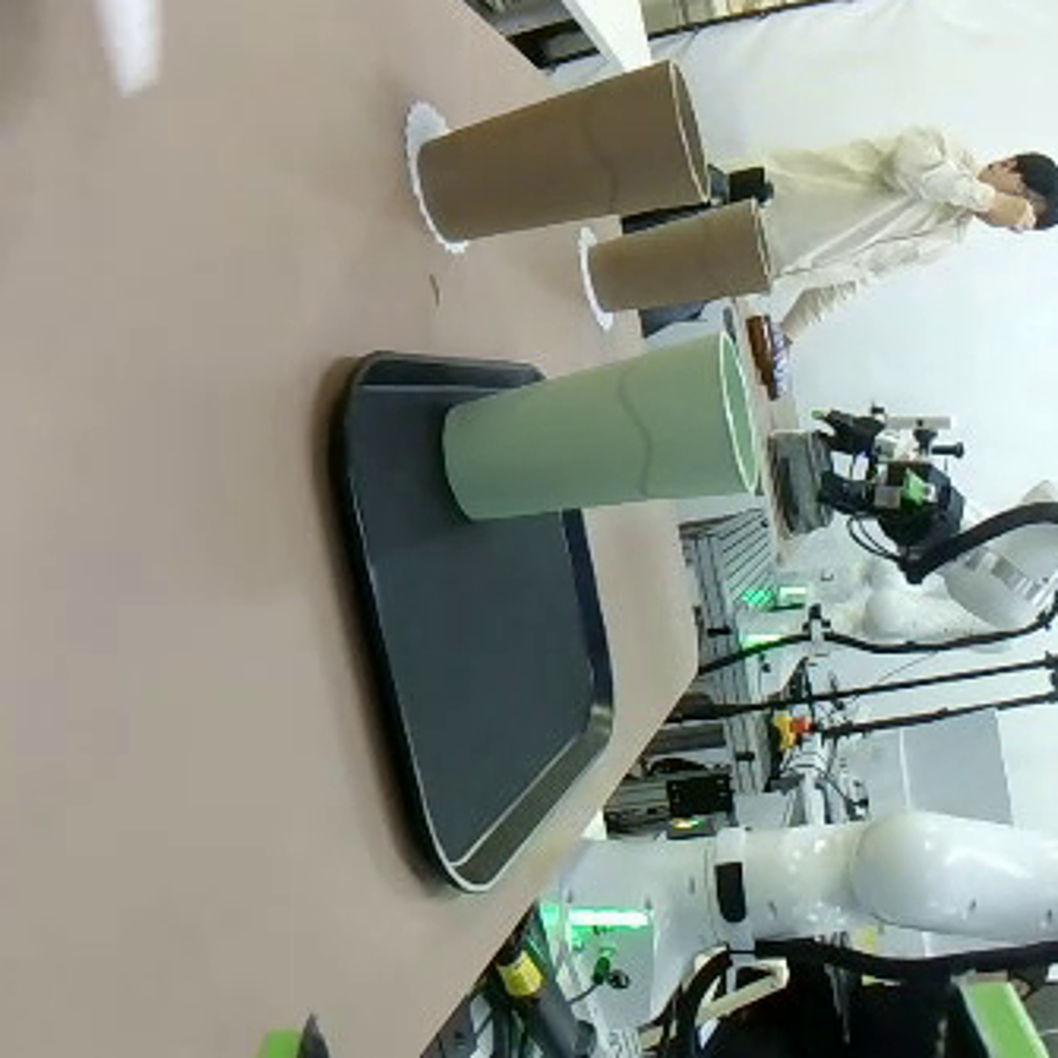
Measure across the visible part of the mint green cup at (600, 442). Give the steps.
Actual size ≈ 6.9 cm
Opposite edges: (593, 369), (606, 505)
Size in pixels = sqrt((606 - 593)^2 + (505 - 369)^2) = 137 px
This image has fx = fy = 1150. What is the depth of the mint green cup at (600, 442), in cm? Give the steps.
Distance from the camera = focal length * actual size / size in pixels = 1150 * 6.9 / 137 = 57.9 cm
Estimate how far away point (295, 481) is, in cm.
45.3
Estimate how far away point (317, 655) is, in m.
0.45
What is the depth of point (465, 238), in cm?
66.0
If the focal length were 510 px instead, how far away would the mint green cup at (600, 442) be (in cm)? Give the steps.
Distance from the camera = focal length * actual size / size in pixels = 510 * 6.9 / 137 = 25.7 cm
